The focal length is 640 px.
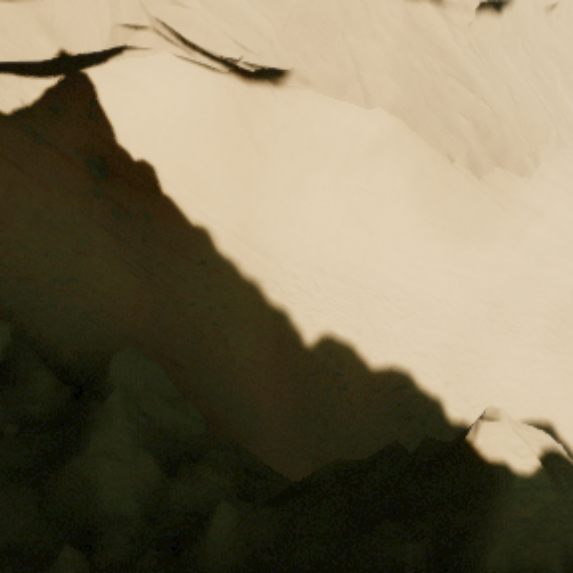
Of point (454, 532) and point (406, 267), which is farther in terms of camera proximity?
point (406, 267)

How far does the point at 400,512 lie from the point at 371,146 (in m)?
17.6

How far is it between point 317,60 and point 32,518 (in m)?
17.5

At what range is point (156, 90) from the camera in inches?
805

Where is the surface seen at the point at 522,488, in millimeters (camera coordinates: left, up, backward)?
(-3437, -2956, -9023)

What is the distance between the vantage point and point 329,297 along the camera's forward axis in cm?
2343

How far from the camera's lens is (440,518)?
900 cm

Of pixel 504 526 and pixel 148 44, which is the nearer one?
pixel 504 526

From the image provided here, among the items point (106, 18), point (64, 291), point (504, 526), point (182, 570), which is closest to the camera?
point (504, 526)

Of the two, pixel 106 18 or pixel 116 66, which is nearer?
pixel 106 18

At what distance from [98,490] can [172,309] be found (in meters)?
7.86

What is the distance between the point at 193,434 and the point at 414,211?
15369 mm

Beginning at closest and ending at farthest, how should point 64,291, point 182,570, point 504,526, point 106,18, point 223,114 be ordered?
point 504,526, point 182,570, point 64,291, point 106,18, point 223,114

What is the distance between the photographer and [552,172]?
30.9 metres

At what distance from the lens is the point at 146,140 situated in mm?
20386

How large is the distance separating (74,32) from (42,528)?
13161mm

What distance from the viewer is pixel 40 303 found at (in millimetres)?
16101

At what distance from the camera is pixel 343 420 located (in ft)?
69.5

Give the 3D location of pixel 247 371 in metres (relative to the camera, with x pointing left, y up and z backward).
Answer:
(1.18, -2.67, -19.66)

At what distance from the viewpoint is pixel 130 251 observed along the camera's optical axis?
62.7 feet

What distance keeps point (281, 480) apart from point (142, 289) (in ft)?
25.0

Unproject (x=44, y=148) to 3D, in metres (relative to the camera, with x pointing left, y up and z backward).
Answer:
(6.81, 3.85, -18.45)

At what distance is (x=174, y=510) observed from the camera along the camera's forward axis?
11968 mm
